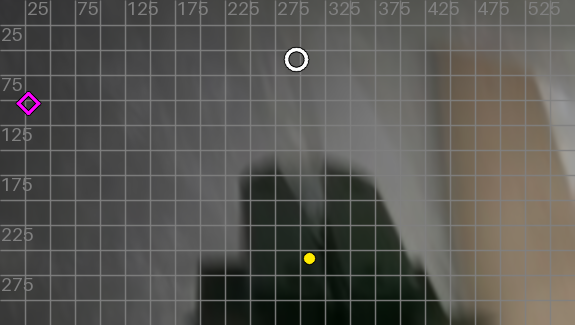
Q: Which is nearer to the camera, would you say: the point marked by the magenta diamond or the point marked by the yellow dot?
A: point marked by the yellow dot
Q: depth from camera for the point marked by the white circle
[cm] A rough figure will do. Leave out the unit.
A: 16
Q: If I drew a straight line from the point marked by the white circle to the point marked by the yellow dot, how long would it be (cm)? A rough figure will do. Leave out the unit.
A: 8
